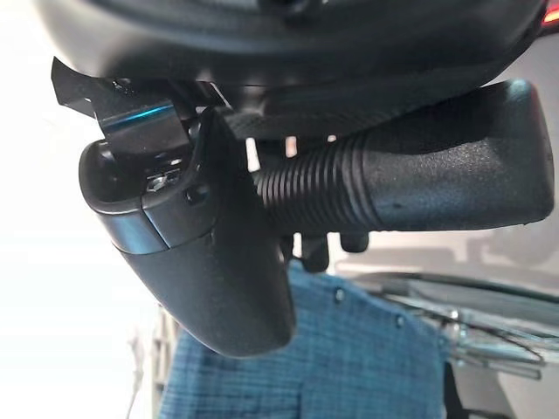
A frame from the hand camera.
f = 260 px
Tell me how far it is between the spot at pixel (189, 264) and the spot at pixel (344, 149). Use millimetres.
Roughly 47 millimetres.
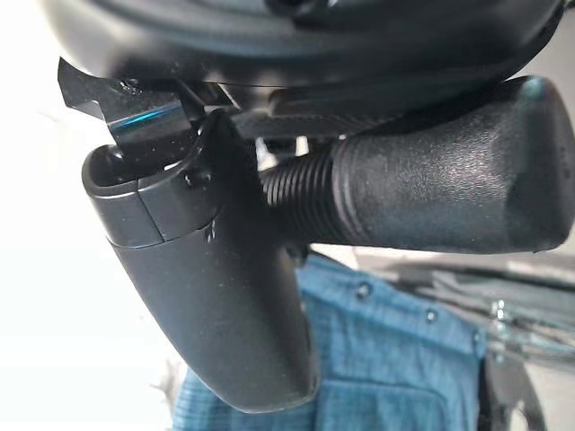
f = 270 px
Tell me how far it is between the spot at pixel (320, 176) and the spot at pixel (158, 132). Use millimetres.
Roughly 35 millimetres.
